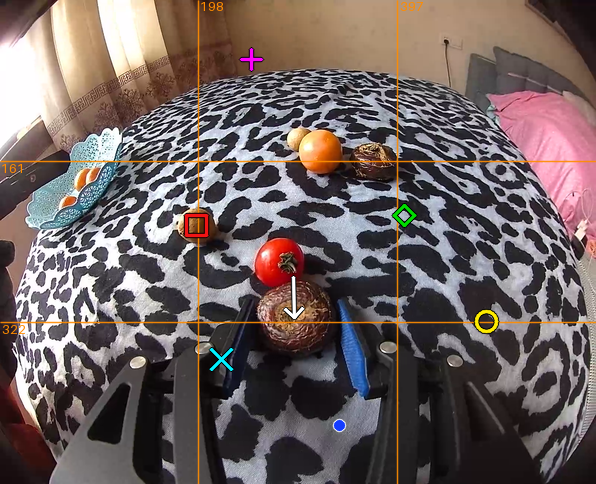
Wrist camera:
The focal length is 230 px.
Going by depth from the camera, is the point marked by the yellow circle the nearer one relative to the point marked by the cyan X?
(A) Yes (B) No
B
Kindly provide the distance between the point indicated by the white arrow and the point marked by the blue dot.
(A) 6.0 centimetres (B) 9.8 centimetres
A
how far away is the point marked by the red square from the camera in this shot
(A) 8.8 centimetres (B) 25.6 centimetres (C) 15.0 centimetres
C
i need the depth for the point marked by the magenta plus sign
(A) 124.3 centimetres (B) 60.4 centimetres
A
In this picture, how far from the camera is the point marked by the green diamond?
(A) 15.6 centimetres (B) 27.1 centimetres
A
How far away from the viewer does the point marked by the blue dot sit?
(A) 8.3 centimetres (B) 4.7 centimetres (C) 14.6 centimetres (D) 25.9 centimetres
A
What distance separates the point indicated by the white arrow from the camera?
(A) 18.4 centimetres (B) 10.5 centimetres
B
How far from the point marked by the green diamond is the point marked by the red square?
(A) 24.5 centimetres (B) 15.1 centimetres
B
